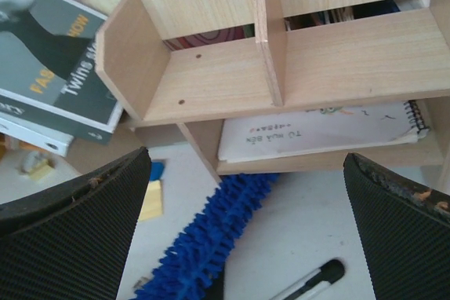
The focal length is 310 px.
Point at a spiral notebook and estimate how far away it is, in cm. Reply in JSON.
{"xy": [324, 129], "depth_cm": 44.7}
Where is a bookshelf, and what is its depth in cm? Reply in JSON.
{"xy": [427, 55], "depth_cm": 33.8}
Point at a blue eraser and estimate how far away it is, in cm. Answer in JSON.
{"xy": [157, 166], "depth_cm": 66.6}
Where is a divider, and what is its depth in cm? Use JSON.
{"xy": [269, 17], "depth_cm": 30.7}
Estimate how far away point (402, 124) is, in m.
0.415
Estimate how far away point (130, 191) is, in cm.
12.6
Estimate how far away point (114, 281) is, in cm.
11.3
